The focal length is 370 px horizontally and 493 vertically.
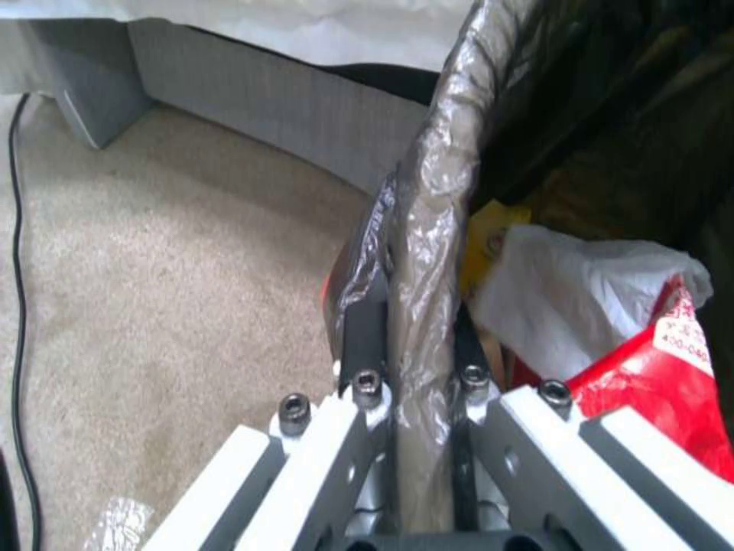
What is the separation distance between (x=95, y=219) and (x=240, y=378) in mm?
335

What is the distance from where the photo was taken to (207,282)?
54.8cm

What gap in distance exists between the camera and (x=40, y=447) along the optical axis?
422 mm

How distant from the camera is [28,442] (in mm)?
423

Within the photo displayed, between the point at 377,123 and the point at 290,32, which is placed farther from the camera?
the point at 377,123

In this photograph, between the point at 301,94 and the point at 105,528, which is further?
the point at 301,94

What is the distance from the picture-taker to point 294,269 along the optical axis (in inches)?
22.37

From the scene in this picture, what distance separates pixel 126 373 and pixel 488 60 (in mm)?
509

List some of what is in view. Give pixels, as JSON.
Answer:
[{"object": "red-and-white wrapper", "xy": [651, 375]}]

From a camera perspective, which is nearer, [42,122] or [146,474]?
[146,474]

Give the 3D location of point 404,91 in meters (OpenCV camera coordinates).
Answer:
(0.049, -0.172, 0.458)

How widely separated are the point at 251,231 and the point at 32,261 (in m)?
0.311

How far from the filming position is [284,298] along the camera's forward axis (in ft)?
1.781

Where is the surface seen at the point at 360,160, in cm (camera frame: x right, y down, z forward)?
(-0.7, -14.8, 62.6)

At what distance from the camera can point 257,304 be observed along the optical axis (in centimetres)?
53.5

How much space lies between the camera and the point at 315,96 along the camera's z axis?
60.1 centimetres

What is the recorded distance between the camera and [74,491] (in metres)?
0.400

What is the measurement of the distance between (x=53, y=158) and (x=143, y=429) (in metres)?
0.448
